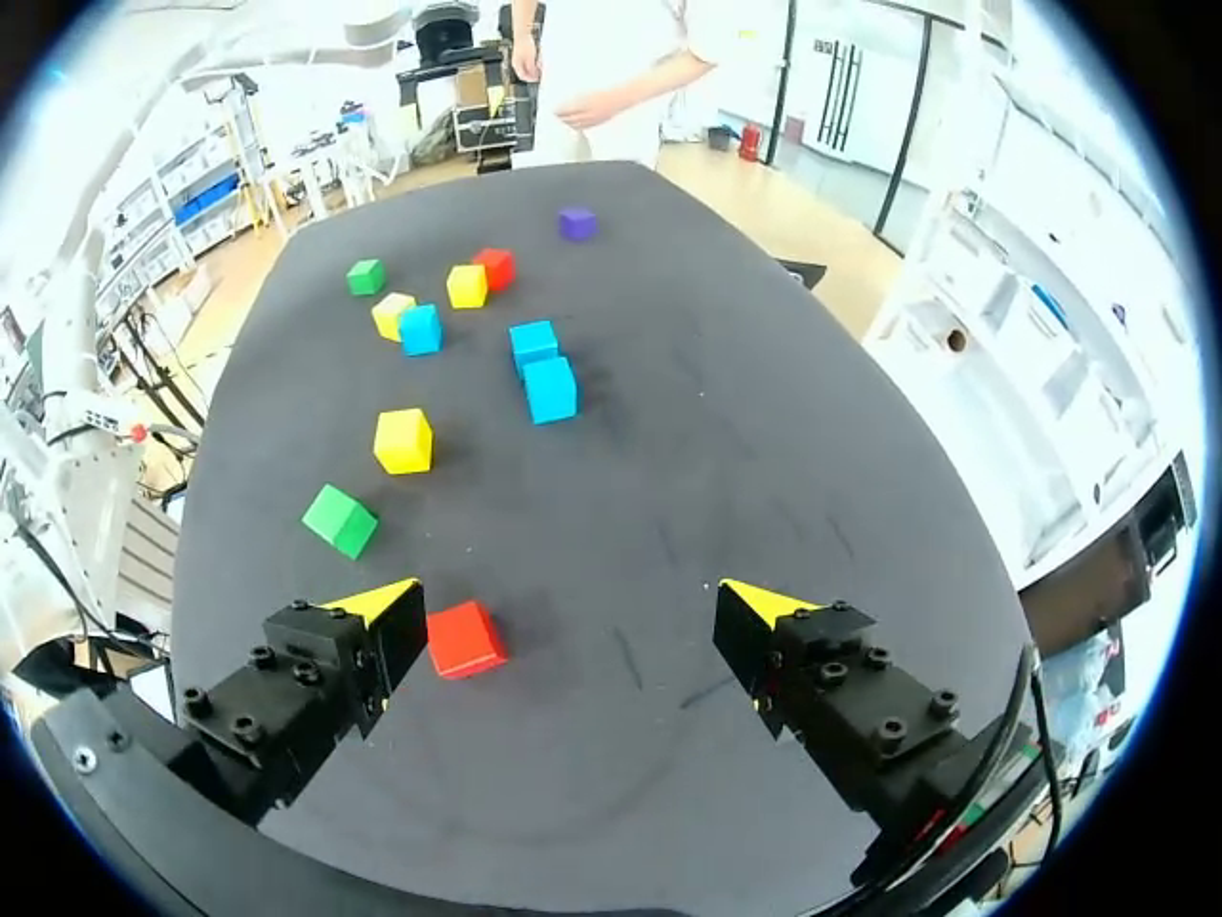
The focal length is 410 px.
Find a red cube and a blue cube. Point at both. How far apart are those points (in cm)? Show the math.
Red cube: pixel (464, 640), depth ~ 16.5 cm
Blue cube: pixel (548, 381), depth ~ 25.9 cm
Gap in the image plane ~ 13.6 cm
Depth gap = 25.9 - 16.5 = 9.4 cm
Distance = sqrt(gap in the image plane**2 + depth gap**2) = sqrt(13.6**2 + 9.4**2) = 16.5 cm
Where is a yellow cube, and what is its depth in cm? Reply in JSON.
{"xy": [405, 434], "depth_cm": 23.3}
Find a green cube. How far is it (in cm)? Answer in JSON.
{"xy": [333, 516], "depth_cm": 19.8}
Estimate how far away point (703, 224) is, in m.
0.48
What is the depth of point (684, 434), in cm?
27.3
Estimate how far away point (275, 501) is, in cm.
23.4
